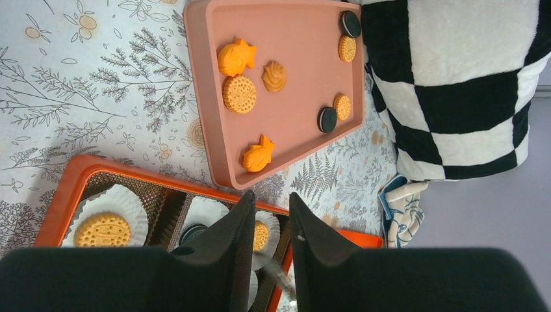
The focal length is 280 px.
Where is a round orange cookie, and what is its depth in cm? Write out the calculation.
Pixel: (240, 90)
Opposite edges: (239, 75), (239, 113)
Apparent size = 113 - 75 = 38 px
Real size ~ 4.7 cm
Depth = focal length * real size / apparent size = 280 * 4.7 / 38 = 34.6 cm
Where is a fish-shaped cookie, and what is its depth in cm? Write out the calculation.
Pixel: (257, 156)
Opposite edges: (250, 146), (267, 164)
Apparent size = sqrt((267 - 250)**2 + (164 - 146)**2) = 25 px
Real size ~ 3.5 cm
Depth = focal length * real size / apparent size = 280 * 3.5 / 25 = 39.2 cm
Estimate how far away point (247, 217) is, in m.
0.109
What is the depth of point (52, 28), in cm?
23.2
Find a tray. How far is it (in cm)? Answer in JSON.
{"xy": [292, 29], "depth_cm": 40.7}
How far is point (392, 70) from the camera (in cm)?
51.8
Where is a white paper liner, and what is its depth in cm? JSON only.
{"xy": [117, 201], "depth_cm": 28.6}
